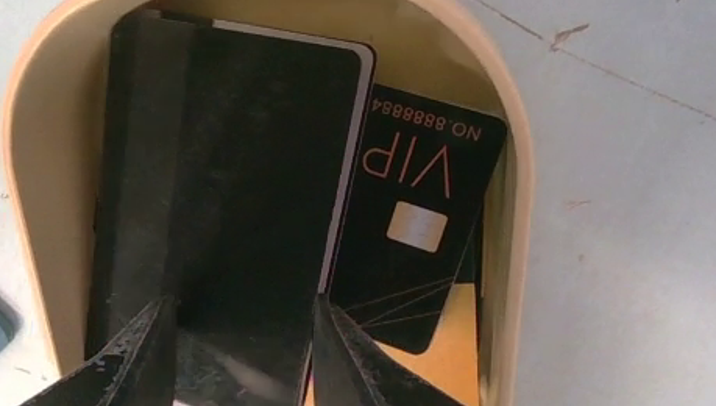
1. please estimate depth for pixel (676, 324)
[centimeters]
About 16.7 cm.
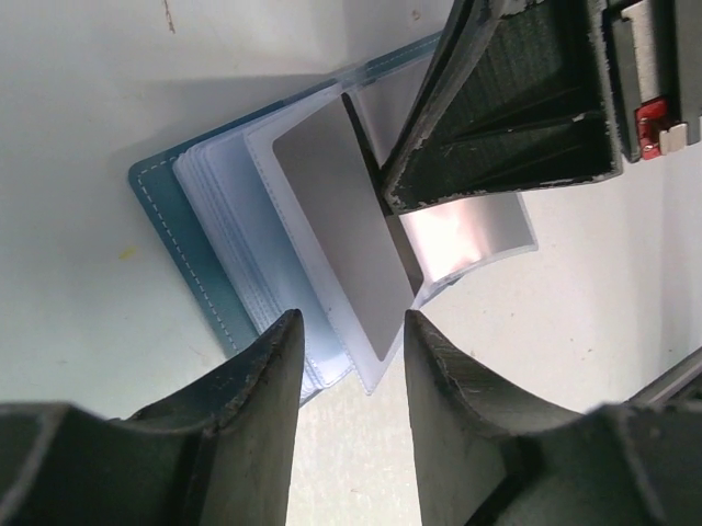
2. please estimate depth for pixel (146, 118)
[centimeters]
About 14.4 cm.
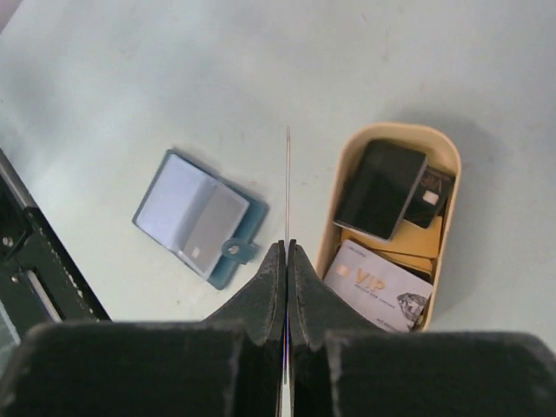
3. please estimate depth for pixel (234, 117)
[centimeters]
About 44.1 cm.
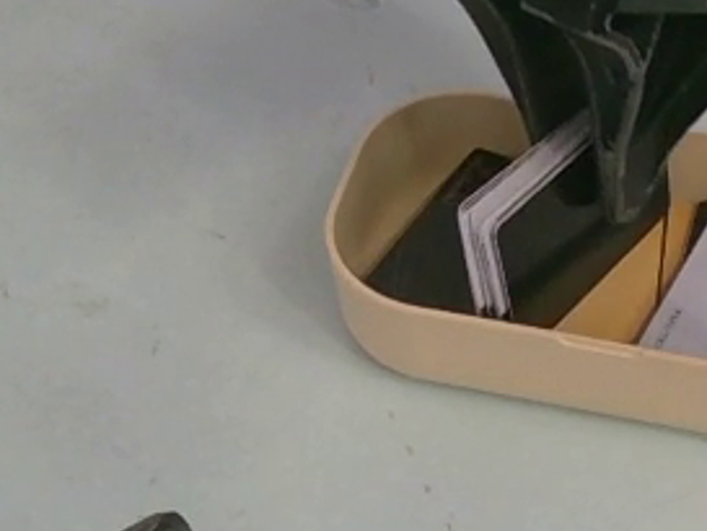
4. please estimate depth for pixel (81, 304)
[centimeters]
About 40.9 cm.
